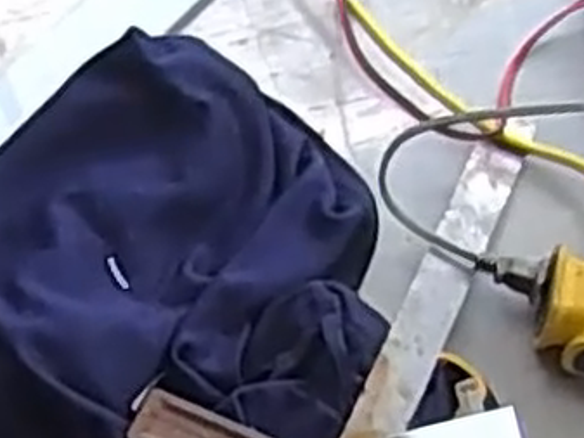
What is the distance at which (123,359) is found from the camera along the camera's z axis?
0.56 meters

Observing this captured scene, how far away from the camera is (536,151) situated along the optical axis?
25.52 inches

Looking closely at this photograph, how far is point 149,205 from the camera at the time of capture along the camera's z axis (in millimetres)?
614

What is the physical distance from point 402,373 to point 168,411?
0.11m

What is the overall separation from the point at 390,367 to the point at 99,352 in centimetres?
13.5

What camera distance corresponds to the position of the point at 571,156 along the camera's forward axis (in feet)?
2.12

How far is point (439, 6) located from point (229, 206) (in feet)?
0.59

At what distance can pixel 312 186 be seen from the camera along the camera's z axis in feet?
2.06

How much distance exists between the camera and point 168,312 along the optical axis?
588 millimetres

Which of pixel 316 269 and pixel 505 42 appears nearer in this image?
pixel 316 269

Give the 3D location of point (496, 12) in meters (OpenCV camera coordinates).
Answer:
(0.115, -0.116, 0.695)

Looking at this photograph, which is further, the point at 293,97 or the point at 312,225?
the point at 293,97

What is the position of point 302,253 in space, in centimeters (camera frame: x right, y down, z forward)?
(0.5, 1.7, 60.1)

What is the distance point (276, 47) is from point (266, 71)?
1.8 centimetres

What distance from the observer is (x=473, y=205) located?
0.64m

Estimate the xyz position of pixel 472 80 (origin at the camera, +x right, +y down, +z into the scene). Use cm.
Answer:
(10.0, -7.7, 68.0)

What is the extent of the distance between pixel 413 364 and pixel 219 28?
0.23 metres

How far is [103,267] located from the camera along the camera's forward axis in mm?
600

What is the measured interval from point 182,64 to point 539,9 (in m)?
0.21

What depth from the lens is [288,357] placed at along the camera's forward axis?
22.58 inches
